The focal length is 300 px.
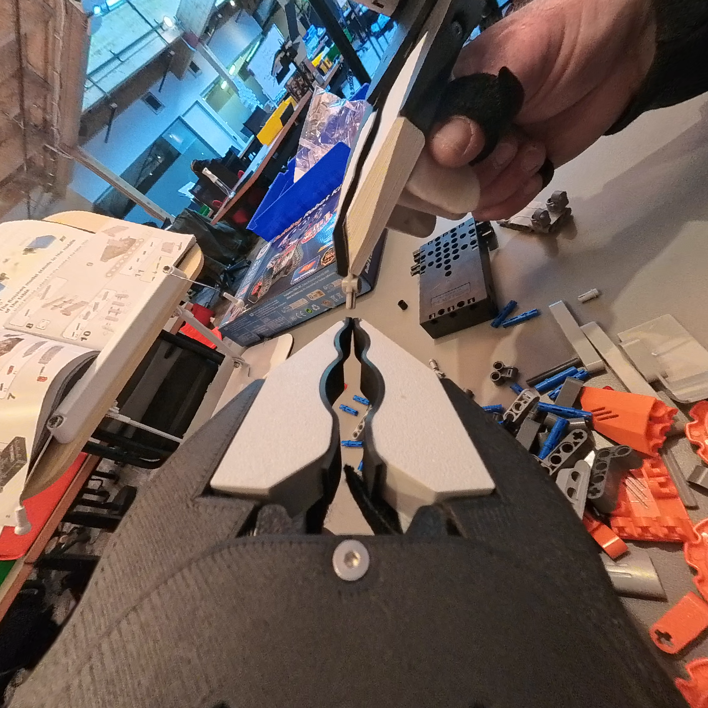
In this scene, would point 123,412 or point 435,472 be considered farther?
point 123,412

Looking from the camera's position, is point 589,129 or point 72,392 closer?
point 589,129

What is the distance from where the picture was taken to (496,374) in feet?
0.664

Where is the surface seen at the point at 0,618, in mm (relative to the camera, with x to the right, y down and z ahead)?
(-1210, 904, 1016)

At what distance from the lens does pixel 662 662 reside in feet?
0.354

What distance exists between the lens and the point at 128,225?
405 mm

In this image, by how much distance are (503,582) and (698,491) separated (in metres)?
0.143

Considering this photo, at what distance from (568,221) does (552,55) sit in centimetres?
12.9

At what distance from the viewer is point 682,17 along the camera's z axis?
0.436ft

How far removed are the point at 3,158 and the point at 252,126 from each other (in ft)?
13.238

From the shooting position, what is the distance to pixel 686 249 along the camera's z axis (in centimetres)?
17.0

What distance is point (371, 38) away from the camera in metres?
4.192

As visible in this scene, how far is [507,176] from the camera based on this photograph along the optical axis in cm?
17.3

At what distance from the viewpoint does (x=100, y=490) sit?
10.817 ft

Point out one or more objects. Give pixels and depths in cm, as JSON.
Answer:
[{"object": "black battery box", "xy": [452, 277], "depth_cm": 25.0}, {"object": "stand", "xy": [127, 359], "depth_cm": 31.7}, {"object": "printed kit box", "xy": [306, 282], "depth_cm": 38.1}, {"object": "pin", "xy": [350, 293], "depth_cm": 14.4}]

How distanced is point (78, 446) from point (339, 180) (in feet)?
1.625

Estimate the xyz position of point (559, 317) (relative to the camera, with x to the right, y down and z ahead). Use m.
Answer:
(0.133, -0.024, 0.192)

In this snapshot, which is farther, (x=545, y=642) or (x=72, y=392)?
(x=72, y=392)
